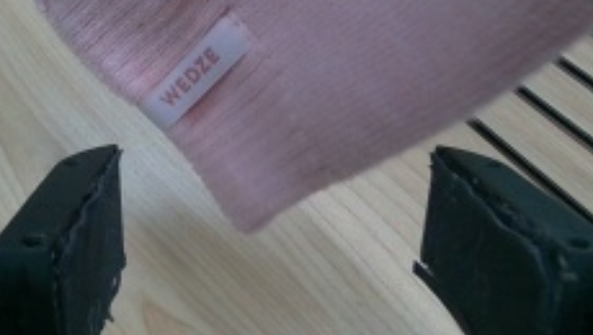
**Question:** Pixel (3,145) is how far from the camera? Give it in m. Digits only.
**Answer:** 0.227

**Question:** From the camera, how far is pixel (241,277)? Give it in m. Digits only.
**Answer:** 0.208

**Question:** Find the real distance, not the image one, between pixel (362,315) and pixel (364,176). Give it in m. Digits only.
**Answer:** 0.059

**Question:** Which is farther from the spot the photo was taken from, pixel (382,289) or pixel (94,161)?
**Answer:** pixel (382,289)

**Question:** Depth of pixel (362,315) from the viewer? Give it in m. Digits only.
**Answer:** 0.205

